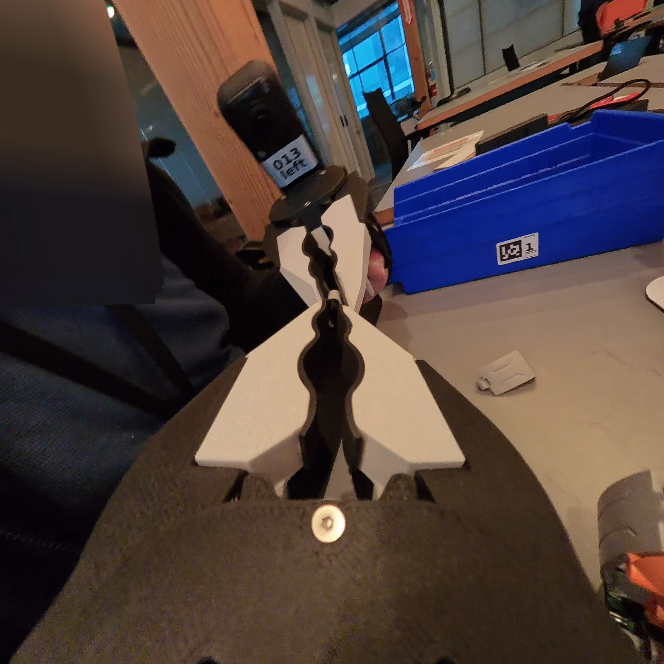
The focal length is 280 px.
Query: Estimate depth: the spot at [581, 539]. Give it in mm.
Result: I'd estimate 146 millimeters.
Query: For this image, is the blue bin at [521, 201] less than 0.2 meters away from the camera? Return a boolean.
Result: False
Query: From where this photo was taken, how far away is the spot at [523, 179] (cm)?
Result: 42.8 centimeters.
